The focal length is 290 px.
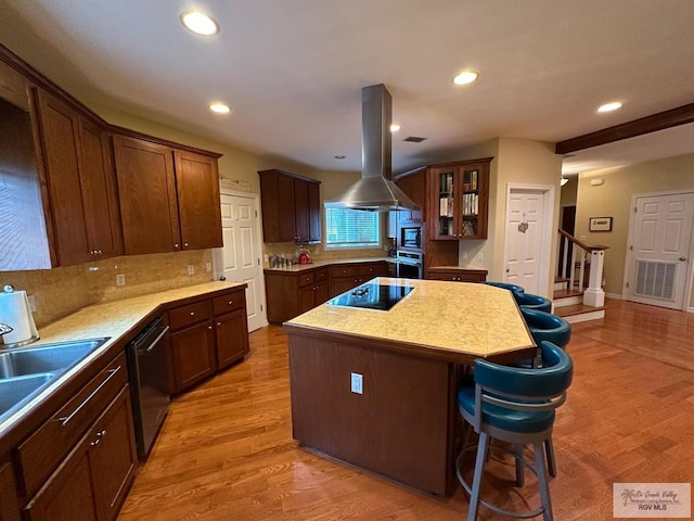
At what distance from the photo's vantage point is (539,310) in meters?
2.13

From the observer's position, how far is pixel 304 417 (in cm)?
191

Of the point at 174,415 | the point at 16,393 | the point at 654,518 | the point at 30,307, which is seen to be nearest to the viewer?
the point at 16,393

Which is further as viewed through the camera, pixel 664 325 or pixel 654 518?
pixel 664 325

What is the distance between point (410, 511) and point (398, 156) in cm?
442

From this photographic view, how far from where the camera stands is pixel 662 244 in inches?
198

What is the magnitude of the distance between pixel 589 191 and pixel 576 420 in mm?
5776

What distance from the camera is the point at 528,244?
4070mm

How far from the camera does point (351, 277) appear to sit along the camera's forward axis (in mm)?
5117

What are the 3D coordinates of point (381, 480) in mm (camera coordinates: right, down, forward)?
(204, 1308, 1716)

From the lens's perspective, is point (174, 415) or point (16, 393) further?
point (174, 415)

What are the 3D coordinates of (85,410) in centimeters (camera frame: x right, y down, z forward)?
(-115, 66, 127)

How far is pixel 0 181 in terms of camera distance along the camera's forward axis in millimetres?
1513

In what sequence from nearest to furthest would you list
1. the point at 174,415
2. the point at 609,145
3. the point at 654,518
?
the point at 654,518, the point at 174,415, the point at 609,145

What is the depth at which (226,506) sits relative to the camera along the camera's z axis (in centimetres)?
158

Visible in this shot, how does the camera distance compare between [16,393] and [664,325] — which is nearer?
[16,393]

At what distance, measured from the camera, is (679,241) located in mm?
4828

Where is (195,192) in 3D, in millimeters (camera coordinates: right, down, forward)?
(-1562, -700, 2973)

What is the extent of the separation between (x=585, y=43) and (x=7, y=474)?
3.36 metres

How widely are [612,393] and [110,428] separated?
12.1ft

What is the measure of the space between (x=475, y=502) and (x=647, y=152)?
586 centimetres

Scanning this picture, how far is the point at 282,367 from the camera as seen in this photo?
314 cm

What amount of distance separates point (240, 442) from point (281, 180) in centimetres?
336
